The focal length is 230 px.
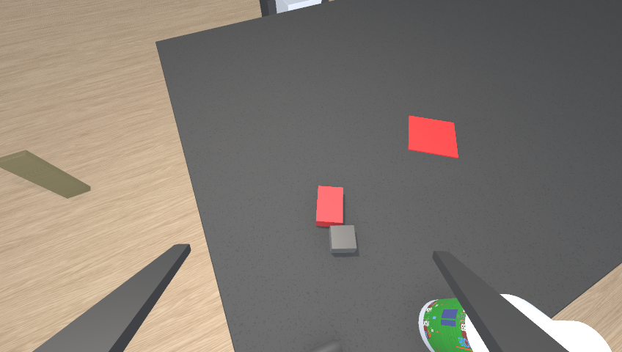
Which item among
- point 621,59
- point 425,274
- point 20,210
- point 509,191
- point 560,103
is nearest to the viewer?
point 425,274

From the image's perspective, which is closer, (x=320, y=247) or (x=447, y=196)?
(x=320, y=247)

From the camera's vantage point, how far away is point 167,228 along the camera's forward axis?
1.279 metres

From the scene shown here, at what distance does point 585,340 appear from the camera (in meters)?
0.149

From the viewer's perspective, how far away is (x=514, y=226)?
0.373 metres

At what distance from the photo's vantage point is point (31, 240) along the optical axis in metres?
1.243

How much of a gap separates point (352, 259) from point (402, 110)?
0.347 metres

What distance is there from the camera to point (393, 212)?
0.385 metres

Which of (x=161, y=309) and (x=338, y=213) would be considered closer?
(x=338, y=213)

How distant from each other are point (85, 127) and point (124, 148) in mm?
405

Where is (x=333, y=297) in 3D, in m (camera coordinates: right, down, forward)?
(0.031, 0.171, 0.320)

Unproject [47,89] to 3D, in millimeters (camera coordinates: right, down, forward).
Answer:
(-2161, -706, 1867)

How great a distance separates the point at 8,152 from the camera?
1545 mm

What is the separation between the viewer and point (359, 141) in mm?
462

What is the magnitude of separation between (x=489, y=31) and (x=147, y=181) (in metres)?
1.792

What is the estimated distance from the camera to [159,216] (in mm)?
1314

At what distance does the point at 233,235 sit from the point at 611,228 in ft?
2.016
